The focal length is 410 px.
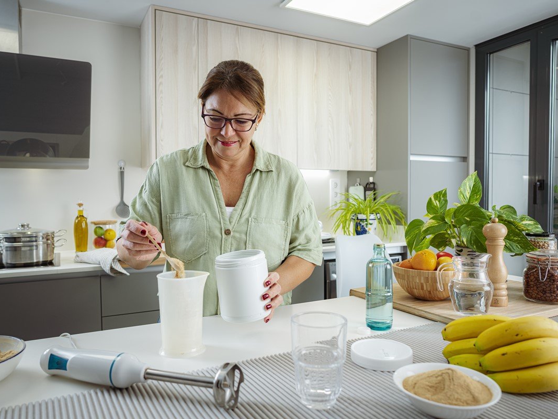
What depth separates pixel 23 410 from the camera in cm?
70

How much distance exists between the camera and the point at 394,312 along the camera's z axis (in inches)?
51.8

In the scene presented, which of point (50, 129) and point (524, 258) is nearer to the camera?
point (50, 129)

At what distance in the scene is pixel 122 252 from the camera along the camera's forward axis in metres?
1.26

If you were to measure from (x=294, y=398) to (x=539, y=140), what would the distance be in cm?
307

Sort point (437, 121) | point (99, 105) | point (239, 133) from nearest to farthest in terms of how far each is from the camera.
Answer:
point (239, 133)
point (99, 105)
point (437, 121)

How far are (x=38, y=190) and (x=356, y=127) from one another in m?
2.37

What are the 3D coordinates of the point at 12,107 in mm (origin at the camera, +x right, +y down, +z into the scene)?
(-1466, -560, 2275)

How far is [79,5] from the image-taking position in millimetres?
2542

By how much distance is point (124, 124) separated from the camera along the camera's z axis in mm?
2894

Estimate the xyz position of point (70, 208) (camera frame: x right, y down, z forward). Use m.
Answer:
(-1.38, -0.01, 2.73)

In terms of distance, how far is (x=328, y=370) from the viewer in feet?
2.36

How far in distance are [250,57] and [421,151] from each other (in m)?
1.51

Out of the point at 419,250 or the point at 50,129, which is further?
the point at 50,129

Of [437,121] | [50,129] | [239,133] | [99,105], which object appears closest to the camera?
[239,133]

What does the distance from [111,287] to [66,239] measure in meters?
0.68

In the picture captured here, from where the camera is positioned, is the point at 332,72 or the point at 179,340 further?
the point at 332,72

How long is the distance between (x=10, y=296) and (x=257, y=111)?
5.37 feet

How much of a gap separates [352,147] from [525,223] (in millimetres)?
2006

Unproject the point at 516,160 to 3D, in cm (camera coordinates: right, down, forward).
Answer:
(186, -38, 325)

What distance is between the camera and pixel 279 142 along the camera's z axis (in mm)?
3065

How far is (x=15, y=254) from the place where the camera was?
84.1 inches

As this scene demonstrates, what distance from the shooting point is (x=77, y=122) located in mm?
2458
